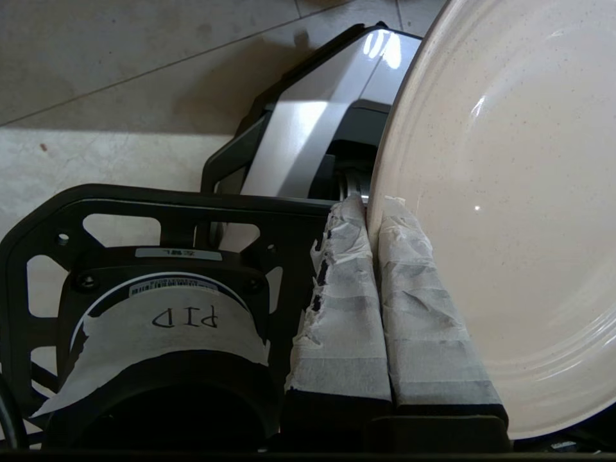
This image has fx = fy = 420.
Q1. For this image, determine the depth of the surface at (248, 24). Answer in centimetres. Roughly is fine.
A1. 71

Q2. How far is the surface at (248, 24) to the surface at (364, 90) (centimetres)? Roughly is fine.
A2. 29

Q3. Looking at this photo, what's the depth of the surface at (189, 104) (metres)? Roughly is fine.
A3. 0.73

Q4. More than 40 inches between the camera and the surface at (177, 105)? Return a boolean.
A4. false

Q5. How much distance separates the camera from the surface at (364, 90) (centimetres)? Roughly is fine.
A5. 54

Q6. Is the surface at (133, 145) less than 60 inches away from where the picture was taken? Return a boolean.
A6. true

